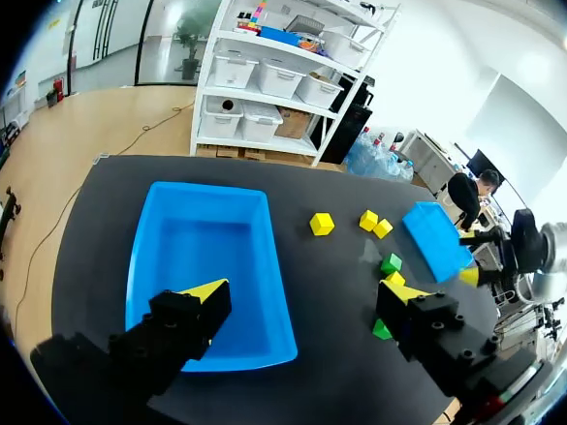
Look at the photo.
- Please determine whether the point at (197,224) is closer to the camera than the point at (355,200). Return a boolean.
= true
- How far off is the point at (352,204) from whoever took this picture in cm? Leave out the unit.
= 47.4
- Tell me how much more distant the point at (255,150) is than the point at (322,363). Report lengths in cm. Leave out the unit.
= 144.8
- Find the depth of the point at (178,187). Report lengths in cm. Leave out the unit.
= 25.3
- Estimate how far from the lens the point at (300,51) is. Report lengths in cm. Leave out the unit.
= 102.3
